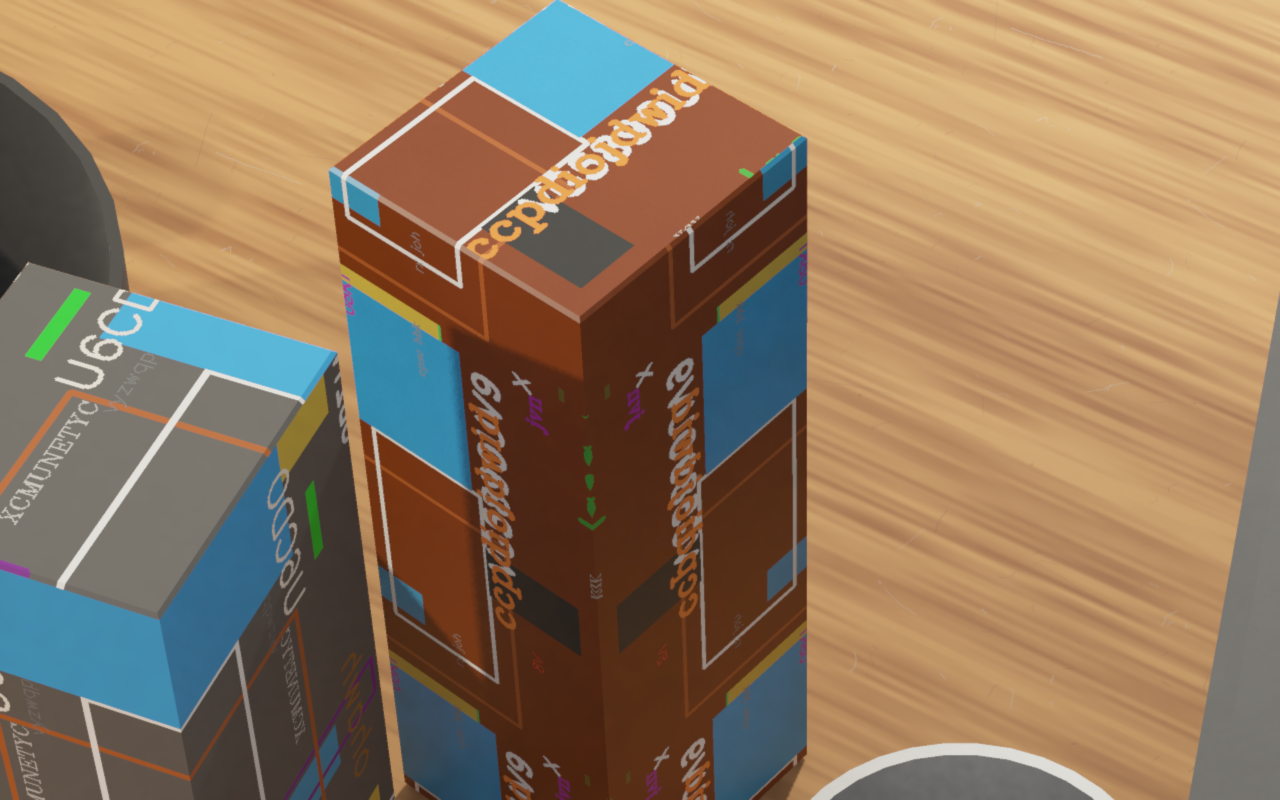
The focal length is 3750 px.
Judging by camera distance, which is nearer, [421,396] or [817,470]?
[421,396]

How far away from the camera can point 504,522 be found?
2.559 ft

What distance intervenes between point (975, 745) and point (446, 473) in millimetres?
124

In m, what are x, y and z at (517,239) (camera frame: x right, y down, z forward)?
(-0.024, -0.031, 0.729)

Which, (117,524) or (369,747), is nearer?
(117,524)

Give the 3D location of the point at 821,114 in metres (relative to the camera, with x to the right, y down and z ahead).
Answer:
(0.051, -0.080, 1.048)

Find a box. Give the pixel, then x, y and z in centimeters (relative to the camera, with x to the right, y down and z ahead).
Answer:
(584, 423), at (-1.1, 0.5, 73.4)

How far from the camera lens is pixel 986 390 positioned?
0.972m

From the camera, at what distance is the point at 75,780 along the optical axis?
0.710 metres

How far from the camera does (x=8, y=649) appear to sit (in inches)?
27.05

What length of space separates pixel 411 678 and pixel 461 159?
0.156 metres

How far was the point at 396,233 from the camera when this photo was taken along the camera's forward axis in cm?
74.2

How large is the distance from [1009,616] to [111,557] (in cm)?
31.2

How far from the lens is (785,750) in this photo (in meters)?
0.880

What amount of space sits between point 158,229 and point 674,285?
32.2 cm

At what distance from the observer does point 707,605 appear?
31.98 inches

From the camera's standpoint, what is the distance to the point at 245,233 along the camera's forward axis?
40.23 inches

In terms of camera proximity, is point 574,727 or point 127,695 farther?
point 574,727
